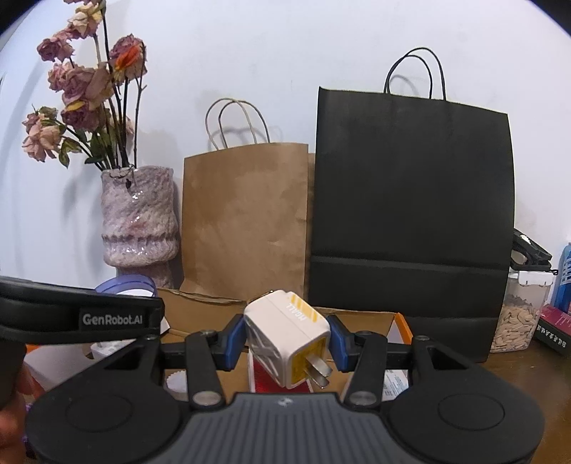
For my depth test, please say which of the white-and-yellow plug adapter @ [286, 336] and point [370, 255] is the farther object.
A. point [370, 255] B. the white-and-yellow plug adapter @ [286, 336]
A
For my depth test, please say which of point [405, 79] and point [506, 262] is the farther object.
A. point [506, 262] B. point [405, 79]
B
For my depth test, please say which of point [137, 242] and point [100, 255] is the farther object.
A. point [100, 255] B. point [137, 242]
A
